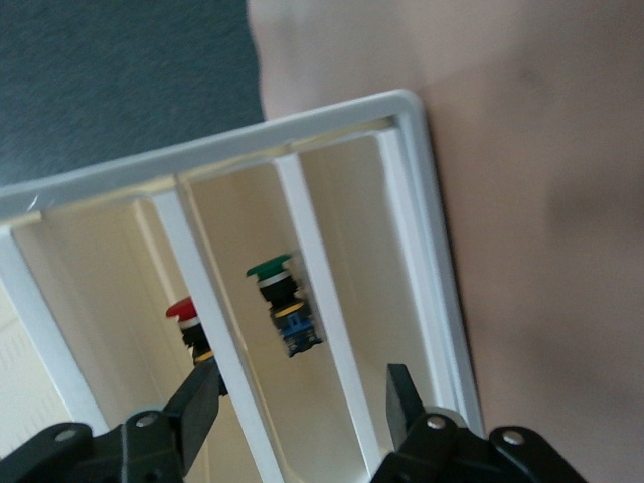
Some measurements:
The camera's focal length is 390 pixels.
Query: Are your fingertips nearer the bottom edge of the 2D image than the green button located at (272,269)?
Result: yes
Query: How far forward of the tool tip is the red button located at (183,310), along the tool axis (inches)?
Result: approx. 4.9 inches
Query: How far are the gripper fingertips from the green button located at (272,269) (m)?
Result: approx. 0.160 meters
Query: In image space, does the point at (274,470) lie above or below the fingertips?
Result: below
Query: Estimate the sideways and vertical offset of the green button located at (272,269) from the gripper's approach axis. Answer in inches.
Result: 1.3 inches left, 1.2 inches up
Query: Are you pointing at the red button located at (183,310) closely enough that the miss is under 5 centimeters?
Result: no
